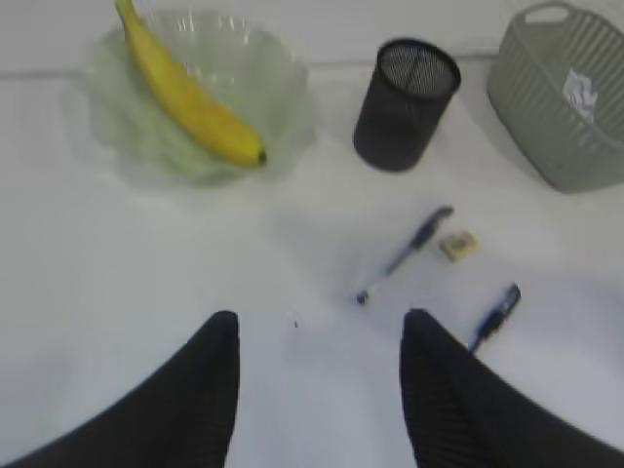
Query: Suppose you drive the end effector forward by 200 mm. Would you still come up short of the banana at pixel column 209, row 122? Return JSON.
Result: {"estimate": true}
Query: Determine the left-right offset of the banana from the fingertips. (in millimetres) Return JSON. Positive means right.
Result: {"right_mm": -101}
